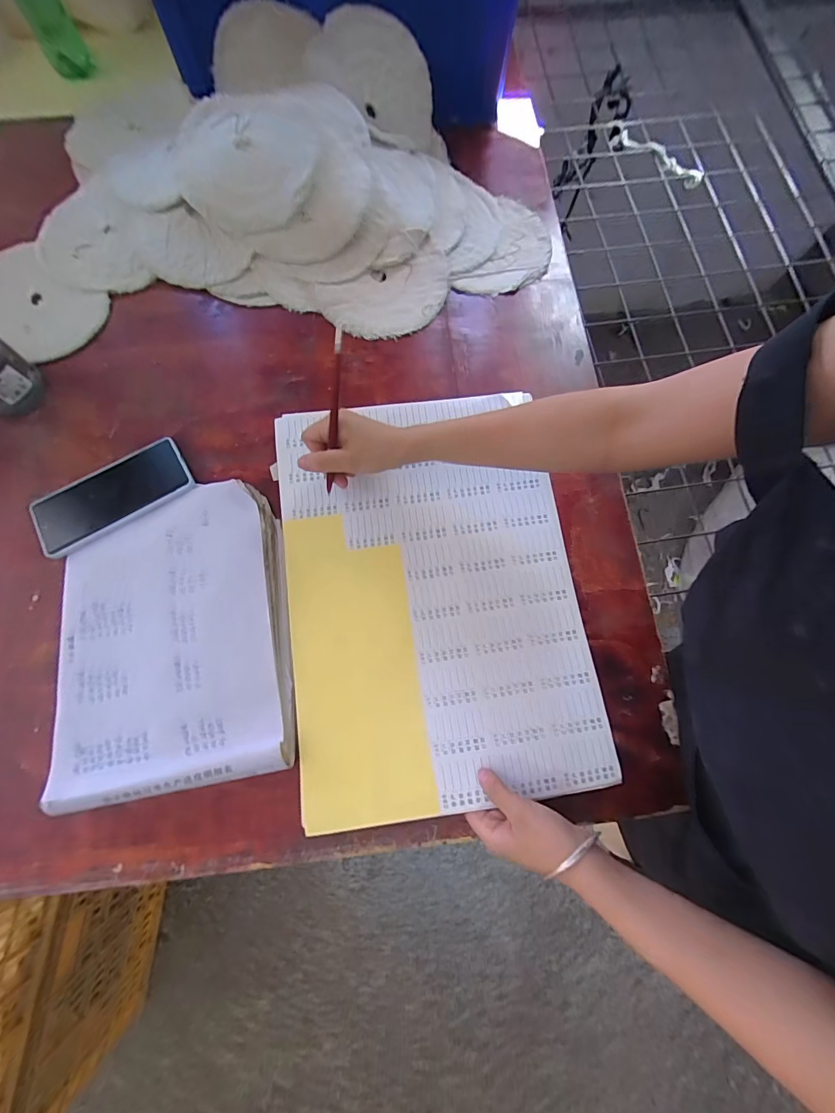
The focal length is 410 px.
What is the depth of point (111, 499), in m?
0.454
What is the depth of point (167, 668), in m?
0.410
